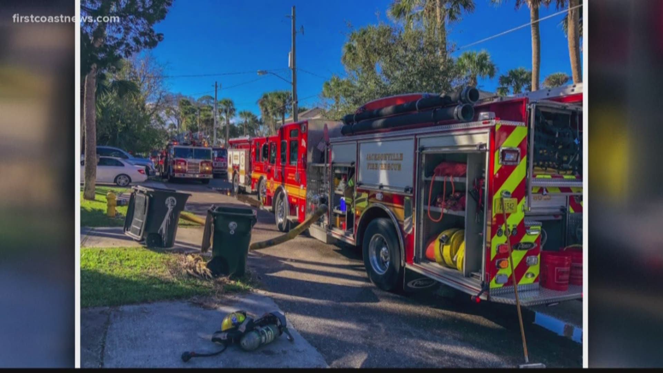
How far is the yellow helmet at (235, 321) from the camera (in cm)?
427.0
